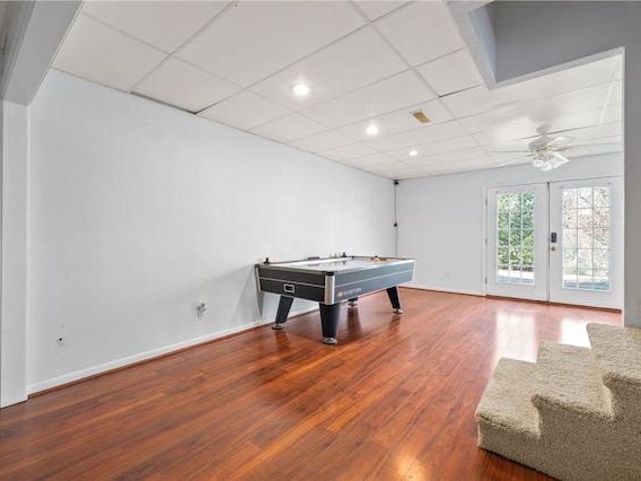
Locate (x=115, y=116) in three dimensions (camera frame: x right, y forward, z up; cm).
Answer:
(-176, 269, 106)

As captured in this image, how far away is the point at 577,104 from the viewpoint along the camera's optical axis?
290cm

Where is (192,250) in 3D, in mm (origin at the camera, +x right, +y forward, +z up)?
(-1318, 3213, -97)

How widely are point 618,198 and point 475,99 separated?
3671 millimetres

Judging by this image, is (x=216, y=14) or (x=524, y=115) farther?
(x=524, y=115)

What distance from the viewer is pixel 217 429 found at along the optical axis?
1858 mm

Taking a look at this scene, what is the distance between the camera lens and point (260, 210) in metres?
3.91

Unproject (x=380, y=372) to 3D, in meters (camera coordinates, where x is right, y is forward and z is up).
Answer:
(0.51, 2.59, -1.11)

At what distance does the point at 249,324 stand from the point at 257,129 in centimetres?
232

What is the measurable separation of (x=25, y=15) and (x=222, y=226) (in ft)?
7.48

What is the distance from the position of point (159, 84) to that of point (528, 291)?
609 cm

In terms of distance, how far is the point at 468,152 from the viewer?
15.2ft

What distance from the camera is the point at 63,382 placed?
2394 millimetres

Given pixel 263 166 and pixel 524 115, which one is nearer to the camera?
pixel 524 115

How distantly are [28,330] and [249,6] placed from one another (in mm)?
2615

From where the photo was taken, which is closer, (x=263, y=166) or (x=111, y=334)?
(x=111, y=334)

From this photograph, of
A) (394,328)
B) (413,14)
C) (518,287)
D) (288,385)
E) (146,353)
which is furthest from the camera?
(518,287)

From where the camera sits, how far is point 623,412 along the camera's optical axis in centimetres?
133

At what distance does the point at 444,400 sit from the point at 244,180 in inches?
119

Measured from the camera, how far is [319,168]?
4848 mm

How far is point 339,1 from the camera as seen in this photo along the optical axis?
1.66 m

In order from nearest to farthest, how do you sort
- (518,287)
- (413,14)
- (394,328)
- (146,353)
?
(413,14) → (146,353) → (394,328) → (518,287)

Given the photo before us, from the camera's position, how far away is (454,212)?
6.13 metres
